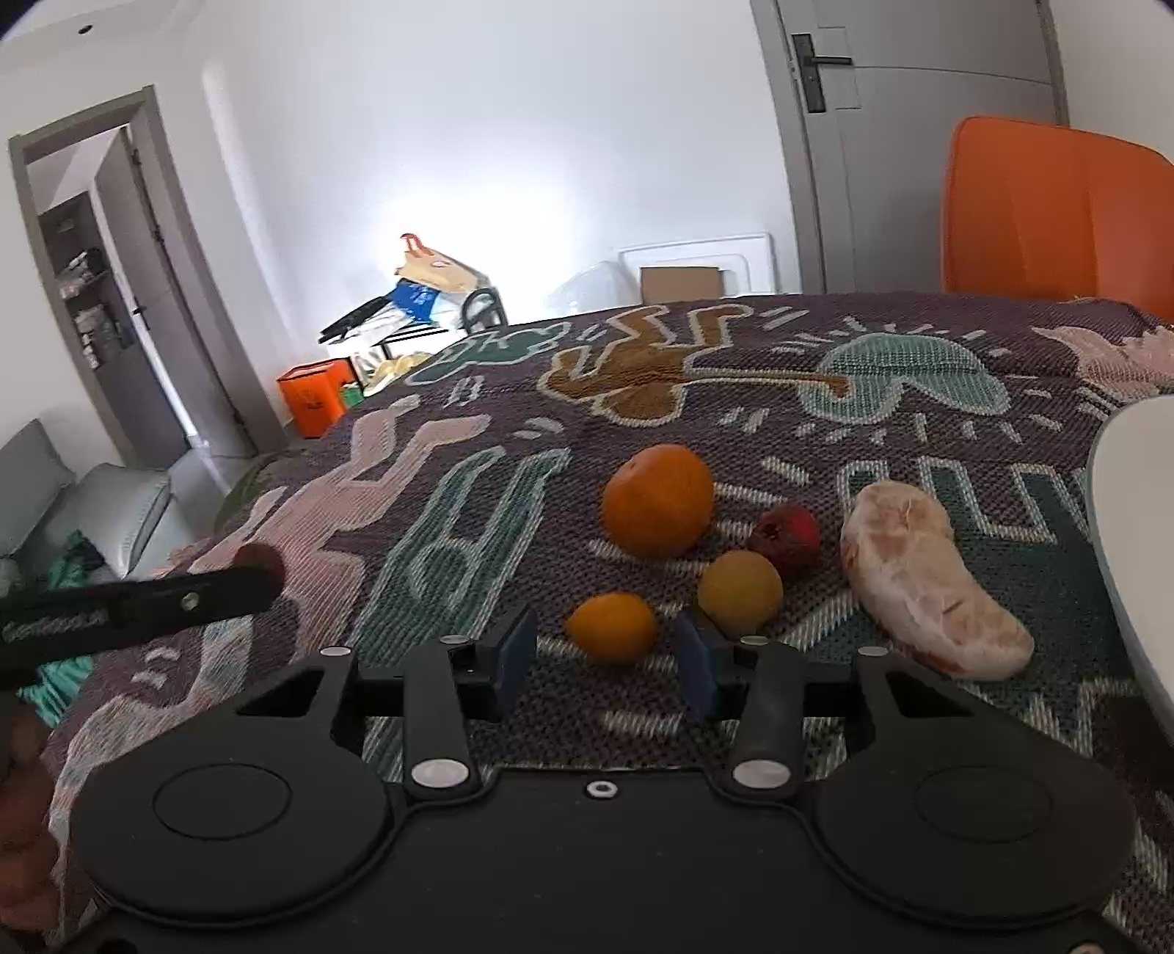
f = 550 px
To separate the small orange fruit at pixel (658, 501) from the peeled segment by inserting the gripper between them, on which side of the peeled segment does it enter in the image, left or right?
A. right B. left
B
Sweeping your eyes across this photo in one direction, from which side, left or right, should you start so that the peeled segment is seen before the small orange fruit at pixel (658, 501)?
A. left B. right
B
